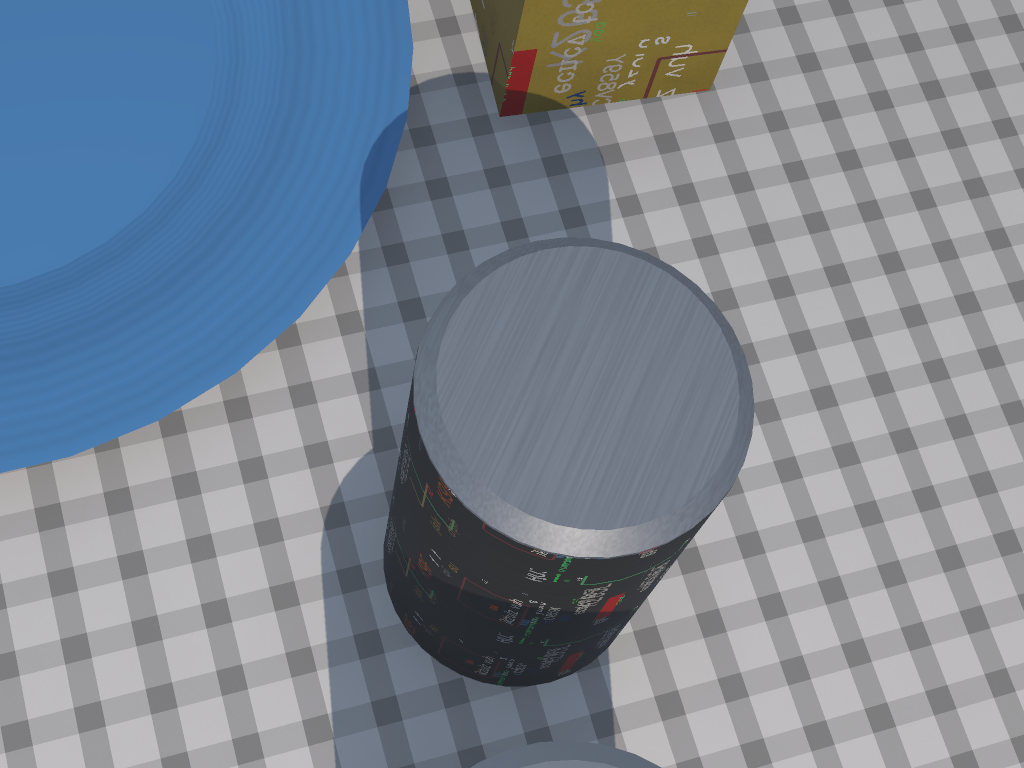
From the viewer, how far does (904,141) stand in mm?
481

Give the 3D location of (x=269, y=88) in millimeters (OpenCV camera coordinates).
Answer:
(-68, -83, 451)

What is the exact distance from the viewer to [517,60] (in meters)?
0.440

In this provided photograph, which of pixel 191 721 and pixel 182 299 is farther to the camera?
pixel 182 299

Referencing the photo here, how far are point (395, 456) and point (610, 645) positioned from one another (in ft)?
0.244

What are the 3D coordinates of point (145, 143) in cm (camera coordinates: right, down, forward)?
(-10.1, -6.6, 44.5)

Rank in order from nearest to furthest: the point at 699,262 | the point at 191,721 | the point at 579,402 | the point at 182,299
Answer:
the point at 579,402, the point at 191,721, the point at 182,299, the point at 699,262

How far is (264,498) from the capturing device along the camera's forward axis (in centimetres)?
41.5

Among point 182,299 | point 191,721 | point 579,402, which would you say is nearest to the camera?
point 579,402

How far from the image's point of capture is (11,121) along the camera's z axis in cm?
44.3

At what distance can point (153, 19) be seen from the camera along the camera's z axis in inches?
18.14

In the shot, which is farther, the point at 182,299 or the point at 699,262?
the point at 699,262

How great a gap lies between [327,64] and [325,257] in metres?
0.062

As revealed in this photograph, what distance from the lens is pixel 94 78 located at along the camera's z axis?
0.451m

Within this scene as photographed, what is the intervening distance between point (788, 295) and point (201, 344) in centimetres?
16.4

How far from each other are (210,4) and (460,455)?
22.2 centimetres

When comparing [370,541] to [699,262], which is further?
[699,262]

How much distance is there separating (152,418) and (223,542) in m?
0.036

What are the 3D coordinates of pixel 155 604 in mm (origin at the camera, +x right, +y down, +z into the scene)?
(-89, 55, 401)

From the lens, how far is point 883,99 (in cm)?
48.6

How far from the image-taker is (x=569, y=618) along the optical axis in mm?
337

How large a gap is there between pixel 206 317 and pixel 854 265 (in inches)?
7.23

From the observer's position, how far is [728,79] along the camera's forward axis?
1.582 feet
